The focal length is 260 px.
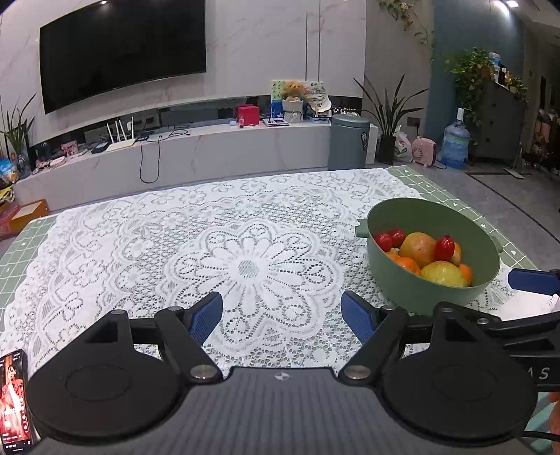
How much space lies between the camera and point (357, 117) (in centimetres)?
148.2

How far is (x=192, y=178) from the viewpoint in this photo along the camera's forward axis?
1569mm

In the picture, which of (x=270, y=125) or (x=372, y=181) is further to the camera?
(x=270, y=125)

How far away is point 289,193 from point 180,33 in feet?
4.719

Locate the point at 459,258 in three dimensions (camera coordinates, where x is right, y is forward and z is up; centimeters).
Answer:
(24.1, 29.4, -3.4)

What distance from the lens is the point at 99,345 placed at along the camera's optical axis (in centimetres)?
6.1

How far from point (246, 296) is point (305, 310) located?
2.94 inches

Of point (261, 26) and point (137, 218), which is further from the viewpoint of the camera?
point (261, 26)

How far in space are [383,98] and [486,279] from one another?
2.044 meters

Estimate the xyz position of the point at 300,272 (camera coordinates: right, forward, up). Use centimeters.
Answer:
(2.6, 35.6, -5.2)

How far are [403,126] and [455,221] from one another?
2140mm

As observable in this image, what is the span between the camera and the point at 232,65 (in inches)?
57.25

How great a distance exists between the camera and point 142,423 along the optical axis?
0.124 feet

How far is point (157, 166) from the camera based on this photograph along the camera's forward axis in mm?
1455

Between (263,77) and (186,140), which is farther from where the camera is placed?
(263,77)

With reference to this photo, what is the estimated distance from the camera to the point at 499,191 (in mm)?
1661

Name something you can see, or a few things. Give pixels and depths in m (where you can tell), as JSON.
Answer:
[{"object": "lace tablecloth", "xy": [175, 245]}, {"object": "green bowl", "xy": [385, 277], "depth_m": 0.277}, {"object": "phone", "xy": [14, 399]}]

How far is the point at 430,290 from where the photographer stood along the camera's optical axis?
0.757ft
